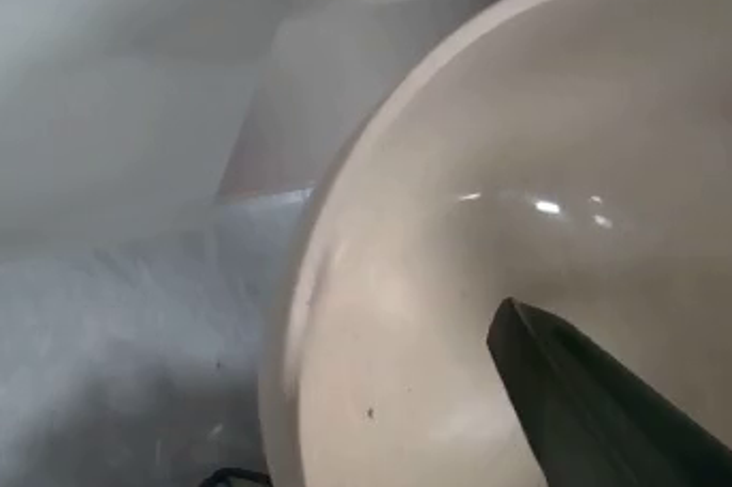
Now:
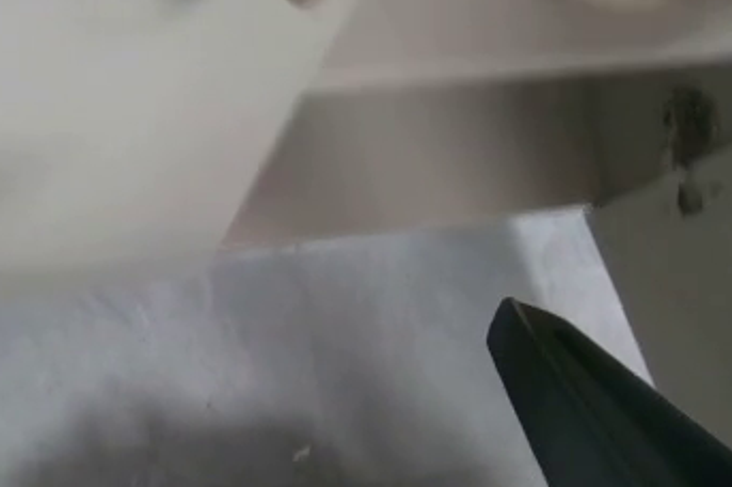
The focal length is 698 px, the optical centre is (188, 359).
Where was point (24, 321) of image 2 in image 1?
[24, 286]
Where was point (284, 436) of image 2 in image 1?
hidden
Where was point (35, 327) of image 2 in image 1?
[35, 292]
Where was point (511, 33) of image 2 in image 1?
out of view
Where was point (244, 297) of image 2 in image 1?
[249, 250]
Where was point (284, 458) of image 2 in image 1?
hidden
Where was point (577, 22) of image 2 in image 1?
out of view
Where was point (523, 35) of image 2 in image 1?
out of view
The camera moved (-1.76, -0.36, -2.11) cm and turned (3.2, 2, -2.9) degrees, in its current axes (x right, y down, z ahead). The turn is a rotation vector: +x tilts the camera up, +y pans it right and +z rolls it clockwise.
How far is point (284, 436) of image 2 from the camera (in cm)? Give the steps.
In image 1: hidden, so can't triangulate
Depth ≈ 72.9 cm
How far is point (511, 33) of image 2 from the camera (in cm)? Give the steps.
In image 1: out of view, so can't triangulate
Depth ≈ 31.1 cm
